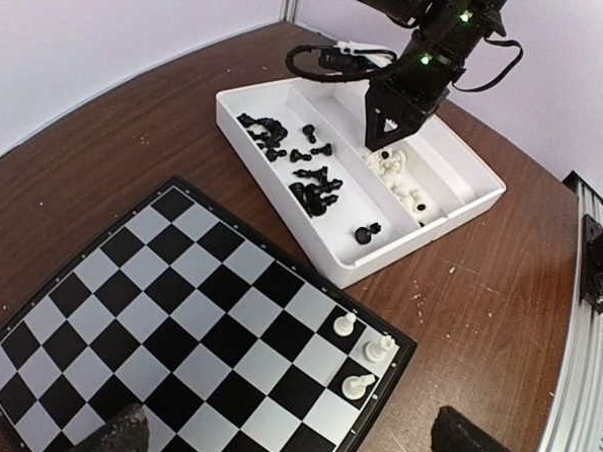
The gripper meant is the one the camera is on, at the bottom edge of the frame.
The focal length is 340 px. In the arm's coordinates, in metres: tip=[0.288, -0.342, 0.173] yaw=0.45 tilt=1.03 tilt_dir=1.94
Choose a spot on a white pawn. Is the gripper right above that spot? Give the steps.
White pawn: pixel (354, 387)
Where the gripper would land: (263, 444)
Error right in the image: about 0.061 m
Error up in the image: about 0.039 m
Image right, in the arm's axes = (cos(yaw), sin(yaw)) = (cos(0.45), sin(0.45)) = (0.900, 0.435)
Image up, in the arm's axes = (-sin(yaw), cos(yaw)) = (-0.435, 0.900)
Move = error right * image right + error up * image up = 0.061 * (0.900, 0.435) + 0.039 * (-0.435, 0.900) = (0.038, 0.062) m
New position = tip + move = (0.288, -0.342) + (0.038, 0.062) = (0.326, -0.280) m
Length of the move = sqrt(0.038^2 + 0.062^2) = 0.073 m
Lined up (within 0.02 m)? 0.073 >= 0.02, so no
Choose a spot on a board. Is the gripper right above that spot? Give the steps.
Board: pixel (182, 316)
Where the gripper would land: (263, 444)
Error right in the image: about -0.067 m
Error up in the image: about 0.092 m
Image right, in the arm's axes = (cos(yaw), sin(yaw)) = (cos(0.45), sin(0.45)) = (0.900, 0.435)
Image up, in the arm's axes = (-sin(yaw), cos(yaw)) = (-0.435, 0.900)
Move = error right * image right + error up * image up = -0.067 * (0.900, 0.435) + 0.092 * (-0.435, 0.900) = (-0.100, 0.054) m
New position = tip + move = (0.288, -0.342) + (-0.100, 0.054) = (0.188, -0.288) m
Length of the move = sqrt((-0.100)^2 + 0.054^2) = 0.114 m
Lined up (within 0.02 m)? 0.114 >= 0.02, so no
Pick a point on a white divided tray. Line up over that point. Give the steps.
White divided tray: pixel (448, 161)
Where the gripper would land: (263, 444)
Error right in the image: about 0.237 m
Error up in the image: about 0.334 m
Image right, in the arm's axes = (cos(yaw), sin(yaw)) = (cos(0.45), sin(0.45)) = (0.900, 0.435)
Image up, in the arm's axes = (-sin(yaw), cos(yaw)) = (-0.435, 0.900)
Move = error right * image right + error up * image up = 0.237 * (0.900, 0.435) + 0.334 * (-0.435, 0.900) = (0.068, 0.404) m
New position = tip + move = (0.288, -0.342) + (0.068, 0.404) = (0.356, 0.062) m
Length of the move = sqrt(0.068^2 + 0.404^2) = 0.410 m
Lined up to begin with (within 0.02 m)? 0.410 >= 0.02, so no
